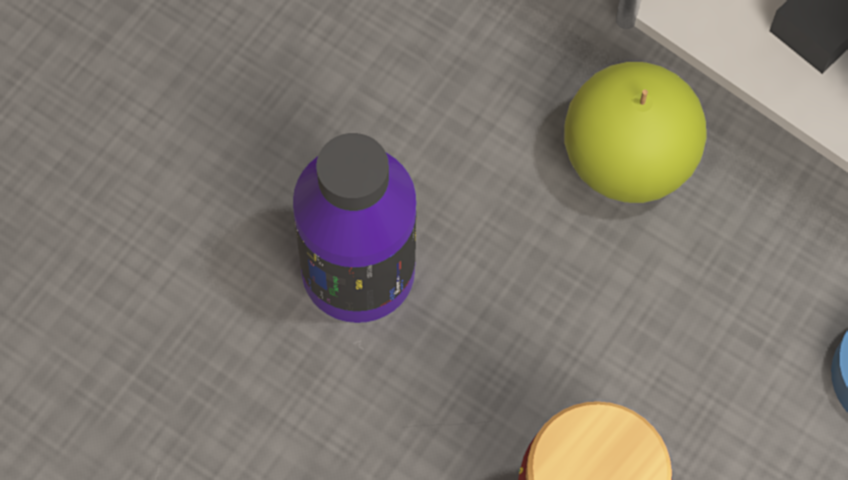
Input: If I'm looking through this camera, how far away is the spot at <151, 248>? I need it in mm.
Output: 908 millimetres
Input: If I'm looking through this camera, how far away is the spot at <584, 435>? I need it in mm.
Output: 776 millimetres
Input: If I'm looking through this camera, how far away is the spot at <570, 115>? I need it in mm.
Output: 892 millimetres
